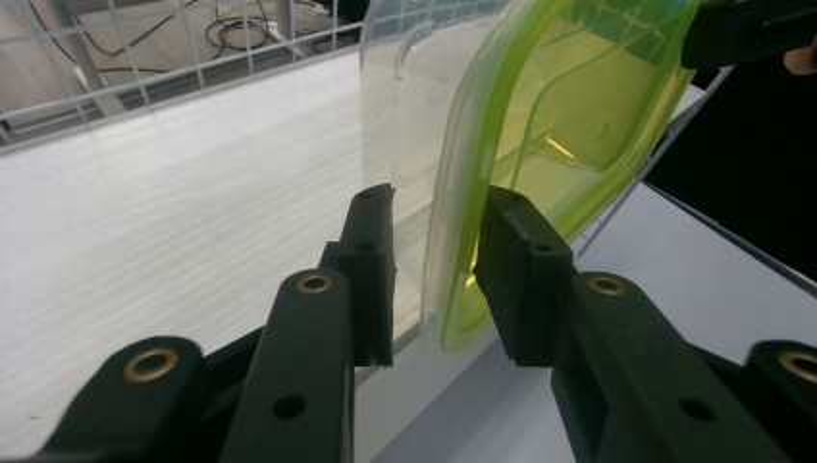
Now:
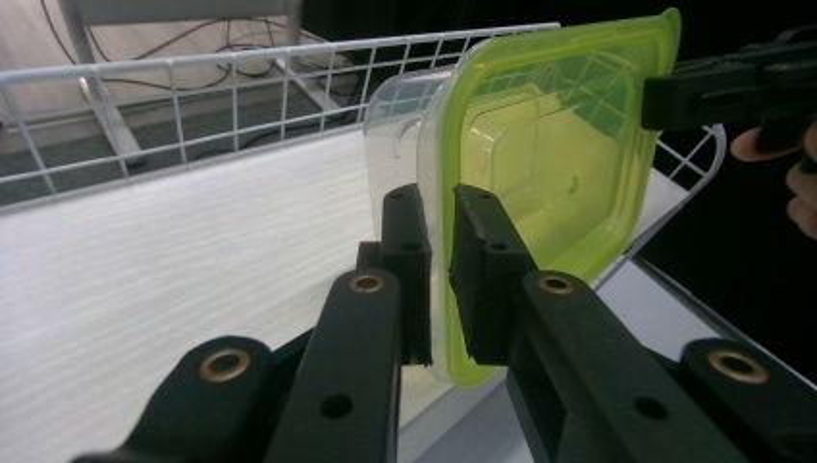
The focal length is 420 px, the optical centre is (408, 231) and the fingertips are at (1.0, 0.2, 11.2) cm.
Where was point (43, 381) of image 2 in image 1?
[9, 321]
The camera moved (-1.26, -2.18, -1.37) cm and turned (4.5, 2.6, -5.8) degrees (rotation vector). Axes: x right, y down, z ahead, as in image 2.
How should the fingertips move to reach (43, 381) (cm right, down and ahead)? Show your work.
Same point in image 1: (9, 321)
Lens distortion: small
Without the rotation = (9, 321) rotated by (-4.5, -2.6, 5.8) degrees = (-46, 316)
Disparity in x = -46 - 43 = -89 px
Pixels from centre = -46 - 408 = -454 px
Depth = (focal length × move right - pixels from centre × move ahead) / disparity = (420 × (-1.26) - (-454) × (-1.37)) / (-89) = (-529.2 - 621.98) / (-89) = -1151.18 / (-89) = 12.9 cm
Right of the camera = (x - centre x) × depth / focal length = (43 - 408) × 12.9 / 420 = -11.2 cm
Down from the camera = (y - centre y) × depth / focal length = (381 - 231) × 12.9 / 420 = 4.6 cm
Offset = (right, down, depth) - fingertips = (-11.2, 4.6, 12.9) - (1.0, 0.2, 11.2) = (-12.2, 4.4, 1.7) cm
Between the fingers? no
